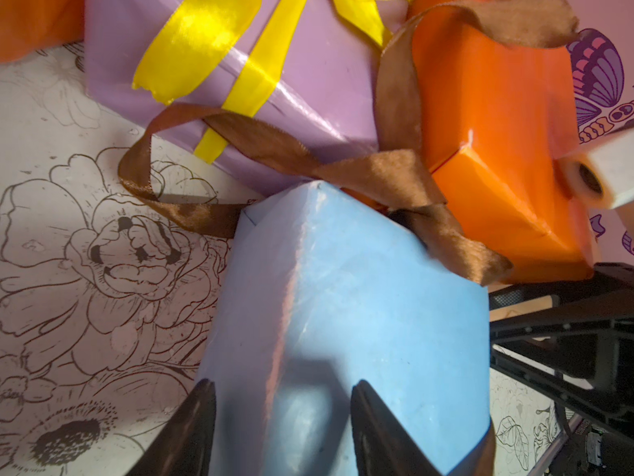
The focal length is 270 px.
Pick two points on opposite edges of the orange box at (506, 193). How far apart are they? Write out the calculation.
Actual span ≈ 13.2 cm
Opposite edges: (488, 38), (517, 282)
Span in pixels = sqrt((517 - 488)^2 + (282 - 38)^2) = 246 px
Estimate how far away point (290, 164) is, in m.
0.12
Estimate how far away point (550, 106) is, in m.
0.16
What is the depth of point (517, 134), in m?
0.13
